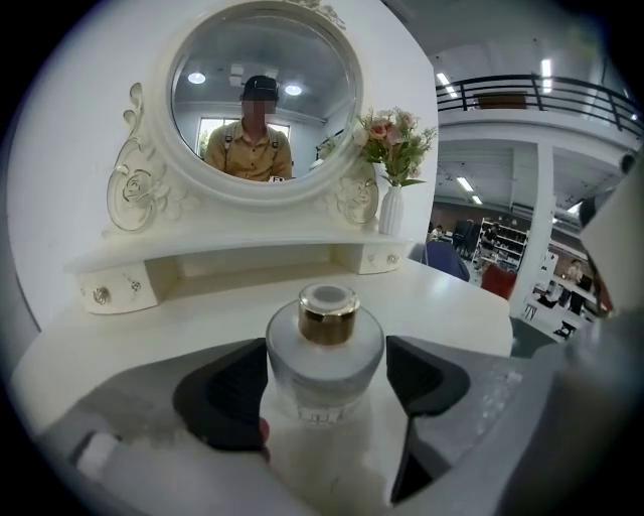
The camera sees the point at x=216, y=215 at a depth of 10.1 inches.
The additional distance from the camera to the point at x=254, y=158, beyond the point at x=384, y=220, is 16.1 inches.
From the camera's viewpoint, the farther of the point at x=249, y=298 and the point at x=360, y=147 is the point at x=360, y=147.
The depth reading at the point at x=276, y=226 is 12.7 inches.
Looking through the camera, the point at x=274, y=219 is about 12.4 inches away.
